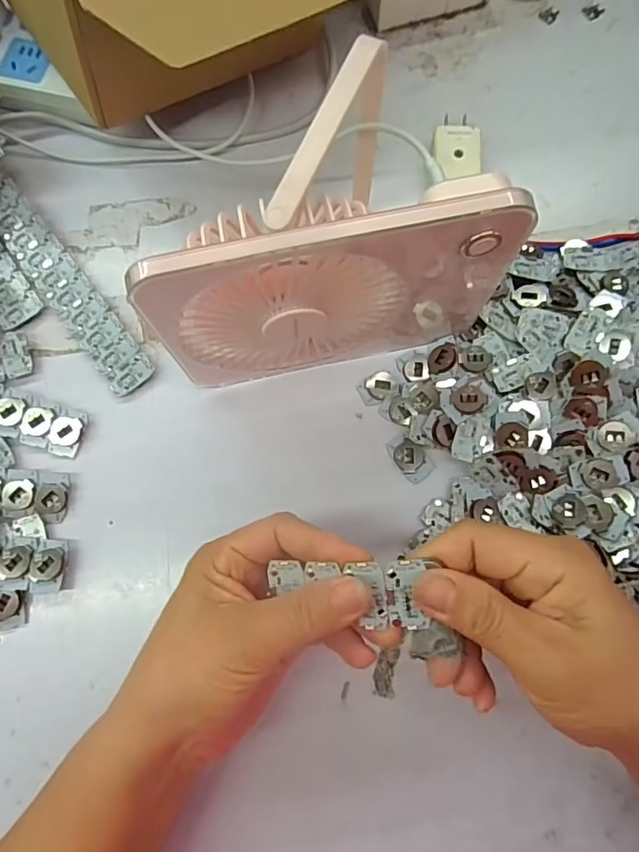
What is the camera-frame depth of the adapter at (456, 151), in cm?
35.5
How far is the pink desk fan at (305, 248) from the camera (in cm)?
27.5
